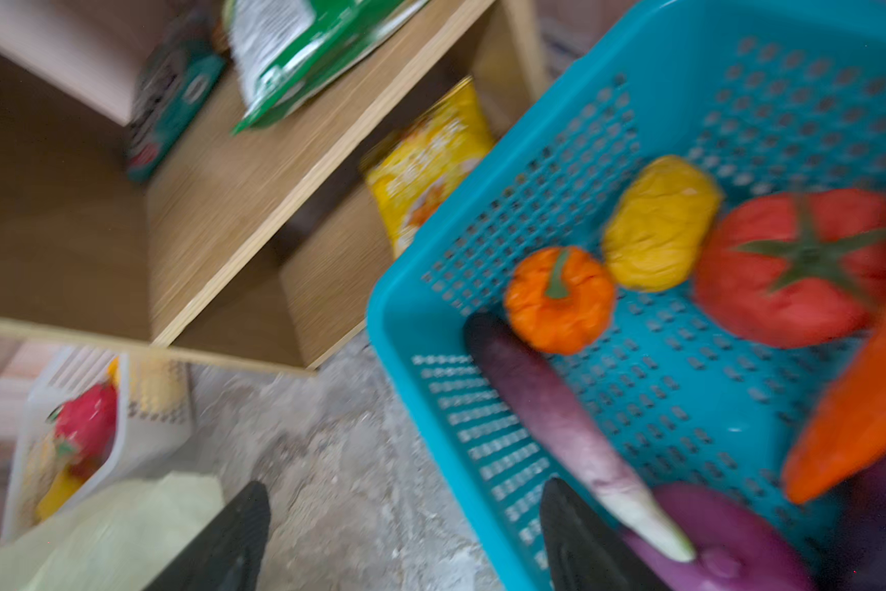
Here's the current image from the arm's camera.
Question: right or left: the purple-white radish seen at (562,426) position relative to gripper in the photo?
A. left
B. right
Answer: B

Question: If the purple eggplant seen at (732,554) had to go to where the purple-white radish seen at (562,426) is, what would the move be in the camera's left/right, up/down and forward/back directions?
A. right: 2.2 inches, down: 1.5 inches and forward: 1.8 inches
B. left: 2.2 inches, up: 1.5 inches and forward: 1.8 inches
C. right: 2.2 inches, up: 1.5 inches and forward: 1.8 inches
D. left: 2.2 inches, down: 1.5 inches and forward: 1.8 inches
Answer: B

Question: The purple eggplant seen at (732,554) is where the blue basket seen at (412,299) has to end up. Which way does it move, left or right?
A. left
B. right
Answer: B

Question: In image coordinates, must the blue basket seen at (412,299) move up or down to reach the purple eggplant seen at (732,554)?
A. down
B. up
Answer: A

